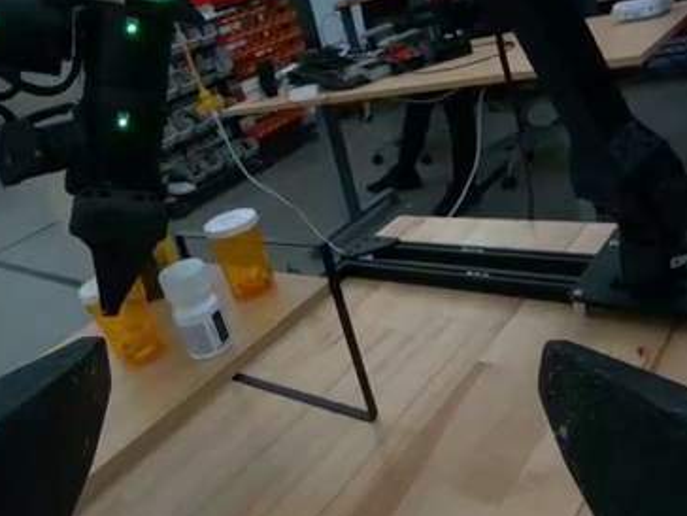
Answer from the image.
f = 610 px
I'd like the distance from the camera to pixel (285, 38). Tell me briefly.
Pixel (285, 38) is at a depth of 4788 mm.
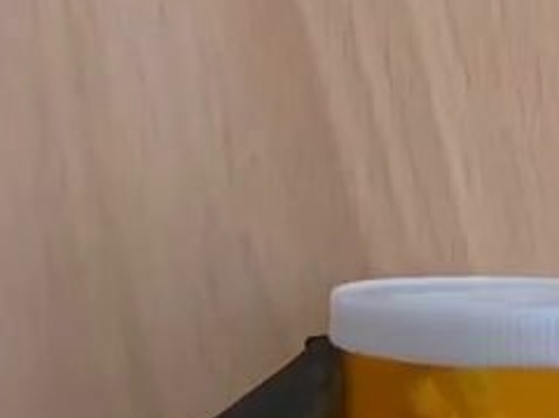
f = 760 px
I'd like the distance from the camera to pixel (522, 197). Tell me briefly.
Pixel (522, 197) is at a depth of 134 mm.
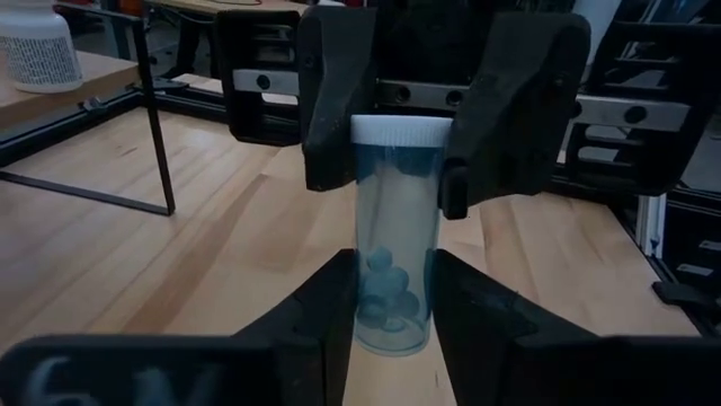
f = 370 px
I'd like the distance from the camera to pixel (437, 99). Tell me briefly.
Pixel (437, 99) is at a depth of 145 mm.
